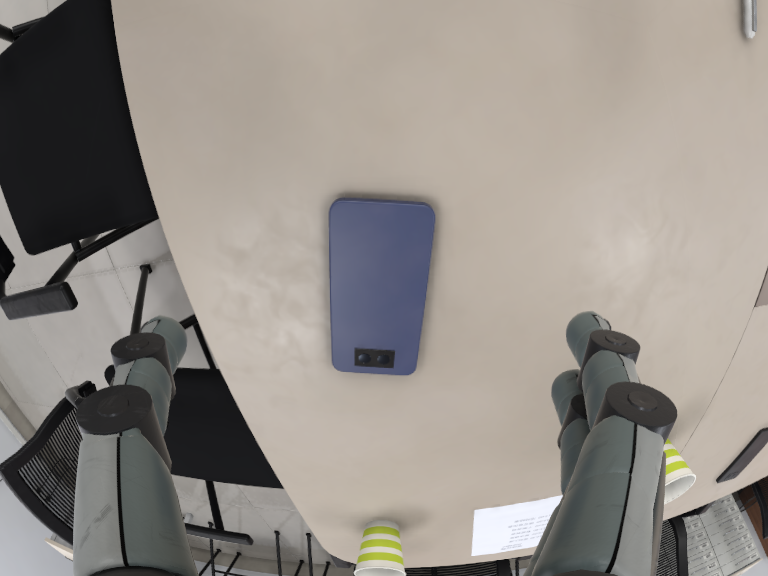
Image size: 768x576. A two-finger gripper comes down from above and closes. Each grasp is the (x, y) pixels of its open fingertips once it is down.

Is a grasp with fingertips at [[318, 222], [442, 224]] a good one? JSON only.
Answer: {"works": false, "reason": "off_balance"}

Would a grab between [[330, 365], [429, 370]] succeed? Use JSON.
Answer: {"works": false, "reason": "slips"}

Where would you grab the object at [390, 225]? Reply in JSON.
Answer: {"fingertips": [[320, 290], [435, 297]]}

